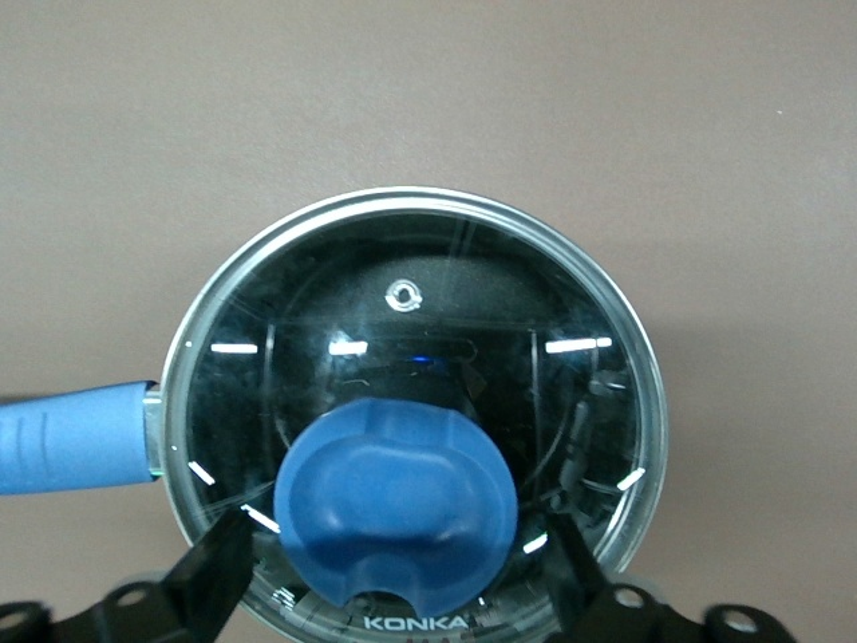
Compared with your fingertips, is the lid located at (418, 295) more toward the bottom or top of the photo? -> The lid located at (418, 295) is closer to the top edge than the fingertips.
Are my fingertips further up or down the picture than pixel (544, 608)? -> The fingertips are further up in the picture.
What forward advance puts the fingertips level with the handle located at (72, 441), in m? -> It's 0.03 metres.
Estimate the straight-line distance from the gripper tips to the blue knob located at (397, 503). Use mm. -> 38 millimetres from the fingertips.
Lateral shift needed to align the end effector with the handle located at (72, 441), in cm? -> 12 centimetres left.
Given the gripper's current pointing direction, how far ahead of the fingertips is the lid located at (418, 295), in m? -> Close to 0.01 metres.
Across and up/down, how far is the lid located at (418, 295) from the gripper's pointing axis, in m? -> The gripper should go 0.01 metres right and 0.07 metres up.
